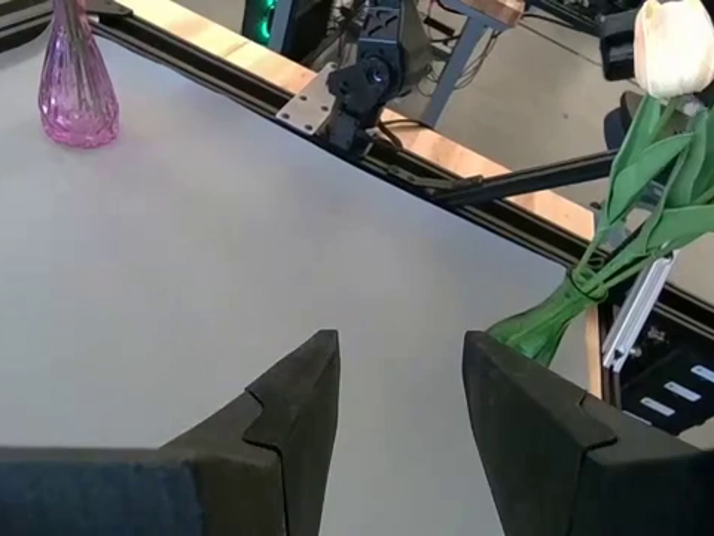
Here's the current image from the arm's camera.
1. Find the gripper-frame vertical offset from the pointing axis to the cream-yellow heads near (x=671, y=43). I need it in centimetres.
8.0 cm up
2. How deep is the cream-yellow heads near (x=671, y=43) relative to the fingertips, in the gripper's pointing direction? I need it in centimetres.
15.7 cm
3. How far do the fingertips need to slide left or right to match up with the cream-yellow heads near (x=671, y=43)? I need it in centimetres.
13.7 cm right
